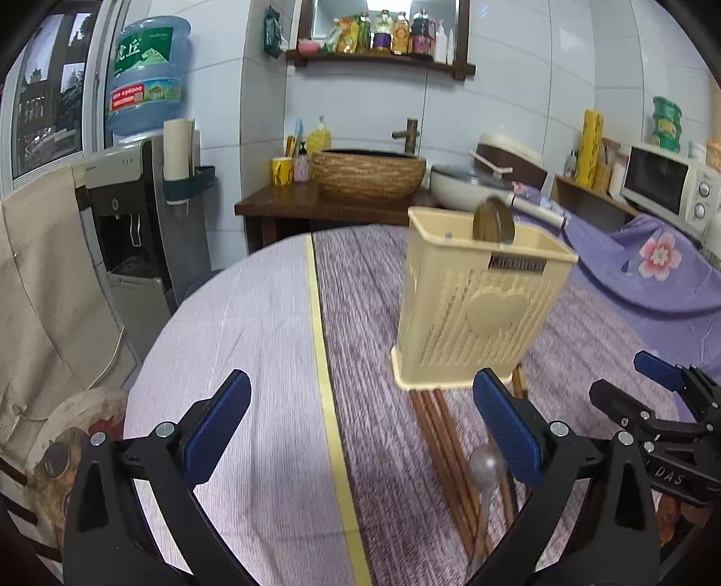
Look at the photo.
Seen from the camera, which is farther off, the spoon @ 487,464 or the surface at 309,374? the surface at 309,374
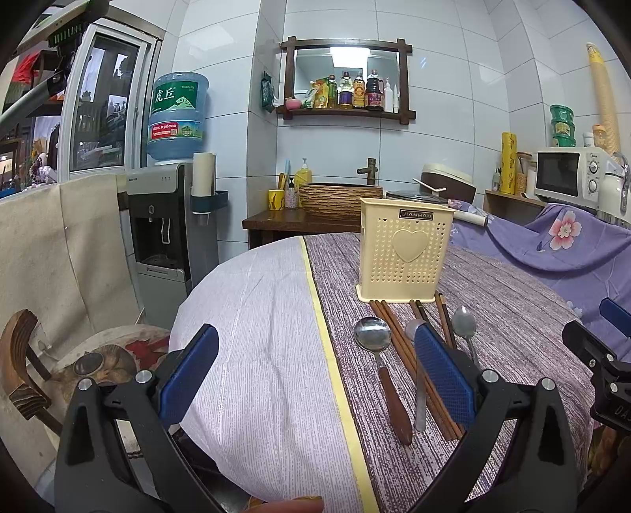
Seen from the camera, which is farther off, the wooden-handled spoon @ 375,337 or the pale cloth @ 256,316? the pale cloth
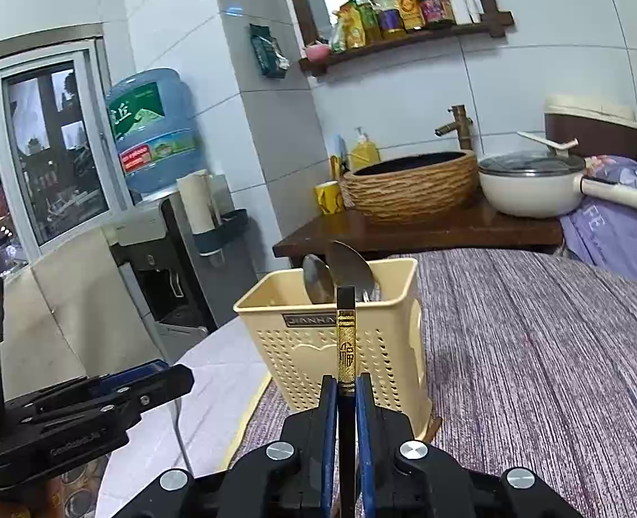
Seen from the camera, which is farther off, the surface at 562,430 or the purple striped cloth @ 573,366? the purple striped cloth @ 573,366
